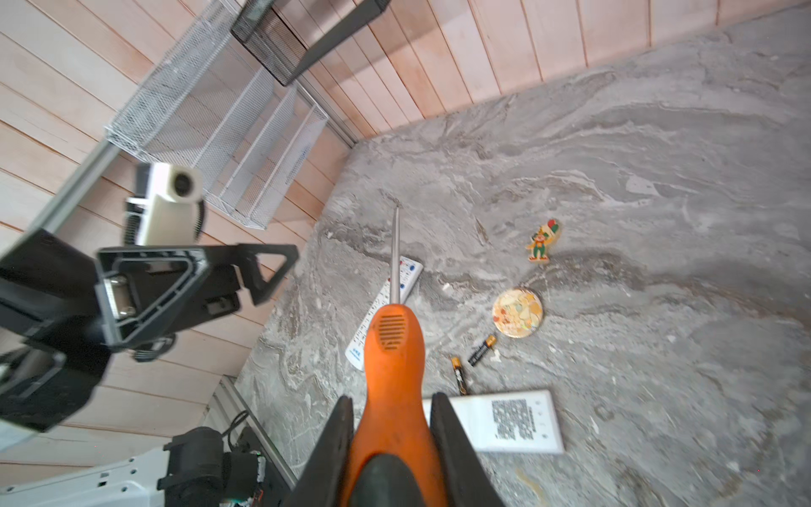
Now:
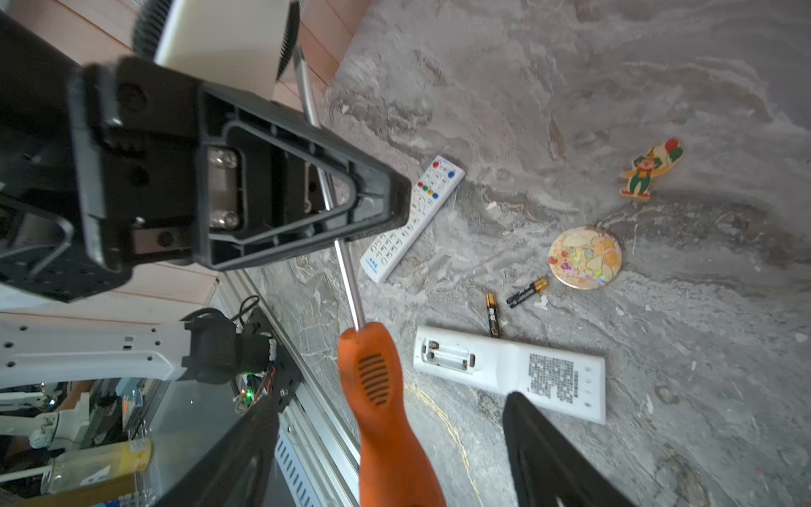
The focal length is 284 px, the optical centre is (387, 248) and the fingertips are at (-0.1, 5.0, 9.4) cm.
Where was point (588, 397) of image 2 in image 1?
[543, 428]
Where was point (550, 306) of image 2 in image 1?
[502, 357]
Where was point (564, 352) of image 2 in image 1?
[518, 393]
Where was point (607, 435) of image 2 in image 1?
[572, 467]
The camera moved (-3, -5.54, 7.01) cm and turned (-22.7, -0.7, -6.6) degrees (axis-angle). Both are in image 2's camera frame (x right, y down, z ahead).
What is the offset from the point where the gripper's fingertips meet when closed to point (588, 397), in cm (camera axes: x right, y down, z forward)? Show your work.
Same point in image 1: (543, 428)
Lens distortion: small
Without the rotation = (543, 428) rotated by (22.7, 0.7, 6.6) degrees = (511, 311)
Shift in y = 311 - 397 = -86 px
Pixels from centre = 311 - 248 = 63 px
Depth = (focal length * move down - pixels from centre * move ahead) / shift = (284 * (-5.54) - 63 * 7.01) / (-86) = (-1573.36 - 441.63) / (-86) = -2014.99 / (-86) = 23.4 cm
Right of the camera ≈ 16.8 cm
Down from the camera ≈ 11.5 cm
Offset = (right, down, depth) - fingertips = (16.8, 11.5, 23.4) - (-0.1, 5.0, 9.4) = (16.9, 6.5, 14.0) cm
Between the fingers? no
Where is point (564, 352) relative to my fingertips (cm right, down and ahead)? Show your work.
Same point in image 1: (518, 393)
Lens distortion: small
Without the rotation = (518, 393) rotated by (22.7, 0.7, 6.6) degrees = (497, 282)
Shift in y = 282 - 352 = -70 px
Pixels from centre = 282 - 248 = 34 px
Depth = (focal length * move down - pixels from centre * move ahead) / shift = (284 * (-5.54) - 34 * 7.01) / (-70) = (-1573.36 - 238.34) / (-70) = -1811.7 / (-70) = 25.9 cm
Right of the camera ≈ 16.4 cm
Down from the camera ≈ 8.9 cm
Offset = (right, down, depth) - fingertips = (16.4, 8.9, 25.9) - (-0.1, 5.0, 9.4) = (16.5, 3.9, 16.5) cm
Between the fingers? no
